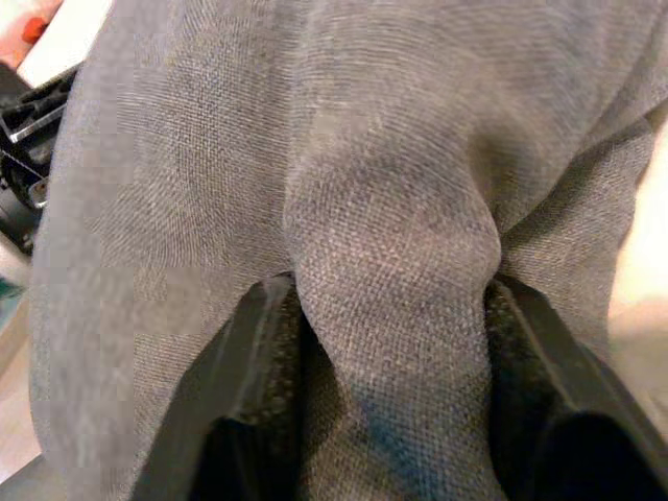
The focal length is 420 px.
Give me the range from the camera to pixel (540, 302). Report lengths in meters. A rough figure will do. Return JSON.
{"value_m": 0.07}
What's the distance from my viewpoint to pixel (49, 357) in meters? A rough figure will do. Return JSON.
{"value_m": 0.11}
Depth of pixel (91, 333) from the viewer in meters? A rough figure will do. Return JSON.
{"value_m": 0.10}
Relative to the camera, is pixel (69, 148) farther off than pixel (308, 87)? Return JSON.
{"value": true}
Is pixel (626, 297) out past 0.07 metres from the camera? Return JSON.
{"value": true}
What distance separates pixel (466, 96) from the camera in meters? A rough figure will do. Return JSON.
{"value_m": 0.07}
